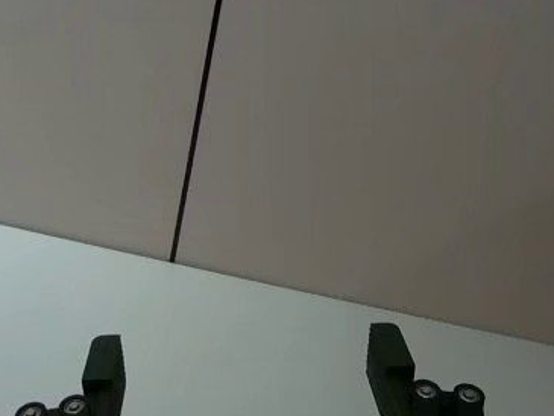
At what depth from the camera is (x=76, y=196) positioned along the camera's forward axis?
476mm

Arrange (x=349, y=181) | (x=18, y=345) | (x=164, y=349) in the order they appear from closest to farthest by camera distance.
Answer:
1. (x=18, y=345)
2. (x=164, y=349)
3. (x=349, y=181)

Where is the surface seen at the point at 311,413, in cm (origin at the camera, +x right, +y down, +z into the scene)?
(2.3, 13.8, 41.2)

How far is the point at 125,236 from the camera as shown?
494 mm

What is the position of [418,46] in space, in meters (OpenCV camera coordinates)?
(0.093, -0.107, 0.398)

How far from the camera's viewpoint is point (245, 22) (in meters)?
0.396

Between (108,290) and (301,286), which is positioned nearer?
(108,290)

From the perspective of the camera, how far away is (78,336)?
414mm

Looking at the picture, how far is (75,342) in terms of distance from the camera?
410mm

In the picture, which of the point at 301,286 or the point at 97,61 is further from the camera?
the point at 301,286

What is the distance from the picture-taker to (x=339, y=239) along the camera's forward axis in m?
0.483

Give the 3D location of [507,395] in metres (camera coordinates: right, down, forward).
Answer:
(0.172, 0.140, 0.470)

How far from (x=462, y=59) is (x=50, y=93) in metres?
0.293

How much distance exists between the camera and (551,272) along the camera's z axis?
488mm

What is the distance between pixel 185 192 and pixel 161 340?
11.7 cm

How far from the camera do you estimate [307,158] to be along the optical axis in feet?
1.469

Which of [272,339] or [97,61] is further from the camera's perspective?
[272,339]

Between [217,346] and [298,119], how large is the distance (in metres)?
0.175

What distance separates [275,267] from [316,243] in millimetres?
42

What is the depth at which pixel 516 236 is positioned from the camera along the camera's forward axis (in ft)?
1.548

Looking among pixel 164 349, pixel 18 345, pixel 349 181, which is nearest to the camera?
pixel 18 345

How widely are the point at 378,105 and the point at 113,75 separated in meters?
0.191

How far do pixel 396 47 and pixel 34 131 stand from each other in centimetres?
27.6
